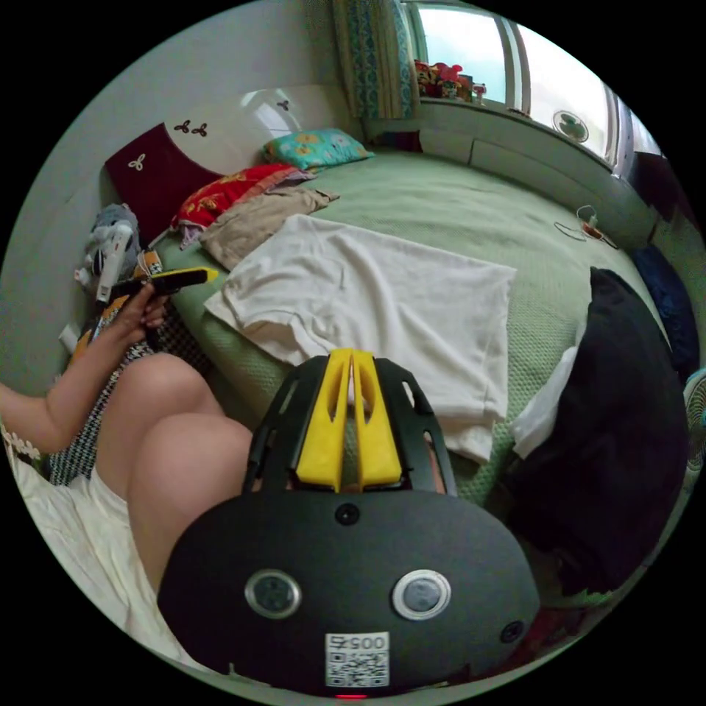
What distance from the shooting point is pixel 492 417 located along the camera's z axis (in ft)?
0.64

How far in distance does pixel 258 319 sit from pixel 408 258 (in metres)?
0.32

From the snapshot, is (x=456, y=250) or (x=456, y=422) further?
(x=456, y=250)

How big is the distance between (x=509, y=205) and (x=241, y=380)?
1138 millimetres

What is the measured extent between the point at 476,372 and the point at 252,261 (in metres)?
0.54

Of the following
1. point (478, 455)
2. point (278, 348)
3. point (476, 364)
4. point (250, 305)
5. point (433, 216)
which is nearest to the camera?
point (478, 455)

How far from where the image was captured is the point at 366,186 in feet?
2.17

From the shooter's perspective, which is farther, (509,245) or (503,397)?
(509,245)

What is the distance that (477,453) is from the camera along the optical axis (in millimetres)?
178

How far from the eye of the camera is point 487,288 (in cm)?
32.0

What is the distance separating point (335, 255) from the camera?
0.42 m

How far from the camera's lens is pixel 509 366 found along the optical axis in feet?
0.81

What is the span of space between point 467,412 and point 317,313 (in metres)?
0.27

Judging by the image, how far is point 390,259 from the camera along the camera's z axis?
393 mm

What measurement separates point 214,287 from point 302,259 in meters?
0.26

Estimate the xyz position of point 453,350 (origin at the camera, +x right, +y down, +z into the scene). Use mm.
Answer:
(144, -4, 273)

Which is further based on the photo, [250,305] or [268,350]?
[250,305]

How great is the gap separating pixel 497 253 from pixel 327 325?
42.5 centimetres

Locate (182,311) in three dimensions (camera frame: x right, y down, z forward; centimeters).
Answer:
(-52.9, -13.2, 50.1)

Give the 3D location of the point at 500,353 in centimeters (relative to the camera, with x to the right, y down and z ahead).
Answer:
(21.0, 0.0, 24.8)

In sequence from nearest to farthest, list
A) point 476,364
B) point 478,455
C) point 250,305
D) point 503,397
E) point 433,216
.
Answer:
1. point 478,455
2. point 503,397
3. point 476,364
4. point 250,305
5. point 433,216

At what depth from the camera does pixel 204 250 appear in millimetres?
571

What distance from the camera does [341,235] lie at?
455mm
